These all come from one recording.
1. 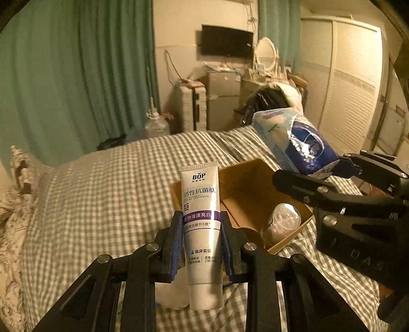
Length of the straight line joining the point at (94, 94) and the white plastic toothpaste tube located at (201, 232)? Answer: Roughly 223.8 cm.
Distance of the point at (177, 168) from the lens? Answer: Estimated at 48.1 cm.
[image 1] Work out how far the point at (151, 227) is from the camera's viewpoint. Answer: It's about 34.8 cm away.
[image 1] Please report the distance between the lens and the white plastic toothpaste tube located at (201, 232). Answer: 9.4 cm or so.
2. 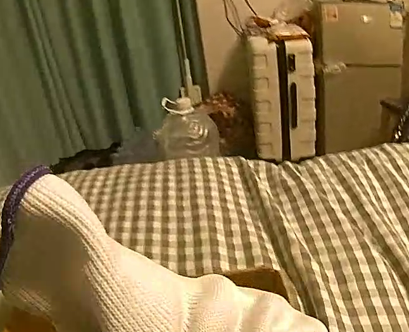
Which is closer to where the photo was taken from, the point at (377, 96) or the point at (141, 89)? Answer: Looks like the point at (377, 96).
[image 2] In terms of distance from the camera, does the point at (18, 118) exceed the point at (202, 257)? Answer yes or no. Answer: Yes
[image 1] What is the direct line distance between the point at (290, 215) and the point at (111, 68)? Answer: Just about 221.8 cm.
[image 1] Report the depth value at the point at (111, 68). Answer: 150.9 cm, roughly.
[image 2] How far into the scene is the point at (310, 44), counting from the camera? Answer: Roughly 159.3 cm from the viewpoint.
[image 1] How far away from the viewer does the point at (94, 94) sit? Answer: Its depth is about 158.5 cm.
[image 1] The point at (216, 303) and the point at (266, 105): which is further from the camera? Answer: It would be the point at (266, 105).
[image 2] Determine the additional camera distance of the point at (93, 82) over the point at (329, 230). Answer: 172.8 cm more distance.
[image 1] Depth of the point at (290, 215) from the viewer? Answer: Roughly 27.3 cm.
